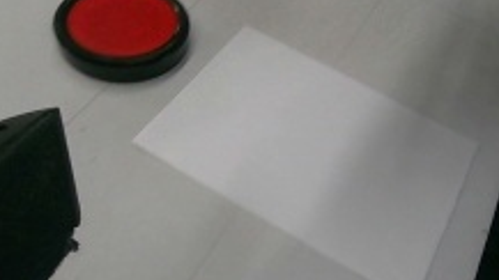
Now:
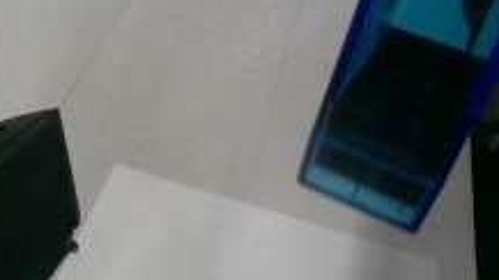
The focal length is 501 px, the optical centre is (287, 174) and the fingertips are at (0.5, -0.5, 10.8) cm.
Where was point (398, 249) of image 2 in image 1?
[435, 121]
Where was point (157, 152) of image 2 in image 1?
[276, 25]
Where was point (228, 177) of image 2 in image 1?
[324, 51]
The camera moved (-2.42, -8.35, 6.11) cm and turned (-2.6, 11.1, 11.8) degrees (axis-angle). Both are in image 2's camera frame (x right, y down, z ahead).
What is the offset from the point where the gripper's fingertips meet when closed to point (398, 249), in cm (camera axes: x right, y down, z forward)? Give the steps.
Same point in image 1: (435, 121)
Lens distortion: small
With the camera's turn undone = (435, 121) rotated by (2.6, -11.1, -11.8) degrees = (320, 82)
Parallax in y = 82 - 249 = -167 px
Pixels from centre = 82 - 174 = -92 px
Depth = (focal length · move down - pixels from centre · move ahead) / parallax = (501 · (-8.35) - (-92) · 6.11) / (-167) = (-4183.35 - (-562.12)) / (-167) = -3621.23 / (-167) = 21.7 cm
Right of the camera = (x - centre x) · depth / focal length = (398 - 287) · 21.7 / 501 = 4.8 cm
Down from the camera = (y - centre y) · depth / focal length = (249 - 174) · 21.7 / 501 = 3.2 cm
Offset = (right, down, depth) - fingertips = (4.8, 3.2, 21.7) - (0.5, -0.5, 10.8) = (4.3, 3.7, 10.9) cm
Would closing now pinch that exact spot? no
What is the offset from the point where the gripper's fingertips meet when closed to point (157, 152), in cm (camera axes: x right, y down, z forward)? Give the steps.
Same point in image 1: (276, 25)
Lens distortion: small
With the camera's turn undone = (276, 25) rotated by (2.6, -11.1, -11.8) degrees = (143, 11)
Parallax in y = 11 - 152 = -141 px
Pixels from centre = 11 - 174 = -163 px
Depth = (focal length · move down - pixels from centre · move ahead) / parallax = (501 · (-8.35) - (-163) · 6.11) / (-141) = (-4183.35 - (-995.93)) / (-141) = -3187.42 / (-141) = 22.6 cm
Right of the camera = (x - centre x) · depth / focal length = (157 - 287) · 22.6 / 501 = -5.9 cm
Down from the camera = (y - centre y) · depth / focal length = (152 - 174) · 22.6 / 501 = -1.0 cm
Offset = (right, down, depth) - fingertips = (-5.9, -1.0, 22.6) - (0.5, -0.5, 10.8) = (-6.4, -0.5, 11.8) cm
Would closing now pinch that exact spot? no
